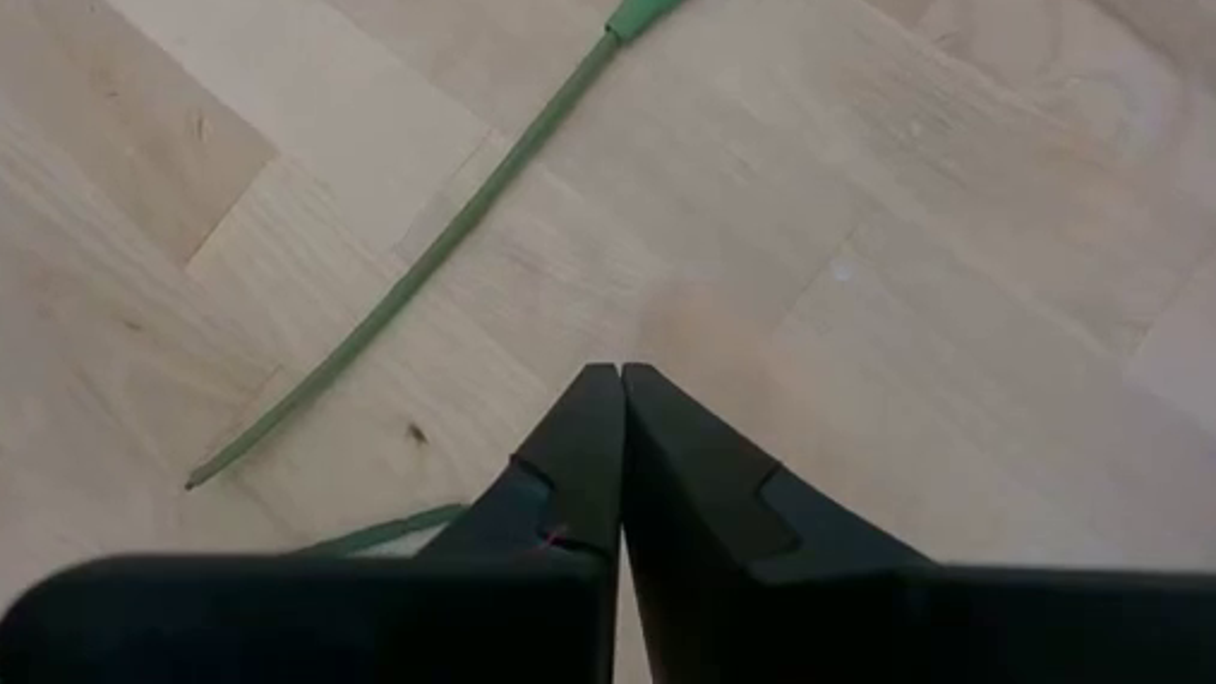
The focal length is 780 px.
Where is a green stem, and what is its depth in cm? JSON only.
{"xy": [560, 106], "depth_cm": 22.8}
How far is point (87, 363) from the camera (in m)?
0.239
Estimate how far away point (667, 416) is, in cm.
8.7
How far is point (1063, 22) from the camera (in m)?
0.210
